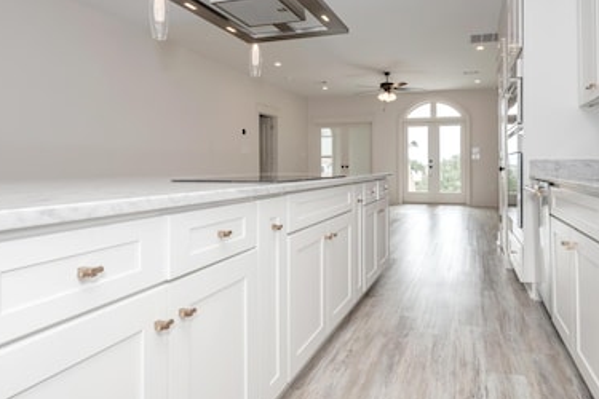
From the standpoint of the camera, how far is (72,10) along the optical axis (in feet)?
13.9

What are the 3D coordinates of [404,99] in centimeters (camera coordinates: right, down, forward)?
(252, -237, 879)

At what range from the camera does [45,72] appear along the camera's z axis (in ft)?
13.3

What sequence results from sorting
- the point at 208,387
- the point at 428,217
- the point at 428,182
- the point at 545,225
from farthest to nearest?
1. the point at 428,182
2. the point at 428,217
3. the point at 545,225
4. the point at 208,387

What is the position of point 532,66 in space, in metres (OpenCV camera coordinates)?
(1.54, -0.88, 2.31)

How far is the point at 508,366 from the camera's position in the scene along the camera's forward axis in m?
1.78

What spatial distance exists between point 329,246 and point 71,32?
3.84 meters

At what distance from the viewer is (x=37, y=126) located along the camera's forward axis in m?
4.05

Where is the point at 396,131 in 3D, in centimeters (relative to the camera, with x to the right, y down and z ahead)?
(237, -164, 898)

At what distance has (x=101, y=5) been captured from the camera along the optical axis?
4.33m

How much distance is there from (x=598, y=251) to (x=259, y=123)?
286 inches

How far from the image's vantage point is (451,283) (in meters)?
3.01

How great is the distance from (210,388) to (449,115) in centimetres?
849

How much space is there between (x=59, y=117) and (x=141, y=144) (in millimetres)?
1019

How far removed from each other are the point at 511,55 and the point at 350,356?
245cm

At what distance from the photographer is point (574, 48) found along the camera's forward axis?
220 centimetres

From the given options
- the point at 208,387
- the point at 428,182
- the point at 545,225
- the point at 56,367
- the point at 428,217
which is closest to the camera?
the point at 56,367

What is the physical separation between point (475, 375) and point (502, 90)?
275 centimetres

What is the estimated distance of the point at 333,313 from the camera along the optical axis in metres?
2.10

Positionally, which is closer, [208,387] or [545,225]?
[208,387]

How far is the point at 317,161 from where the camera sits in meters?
9.99

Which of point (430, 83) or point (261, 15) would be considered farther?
point (430, 83)

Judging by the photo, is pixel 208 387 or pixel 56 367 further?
pixel 208 387
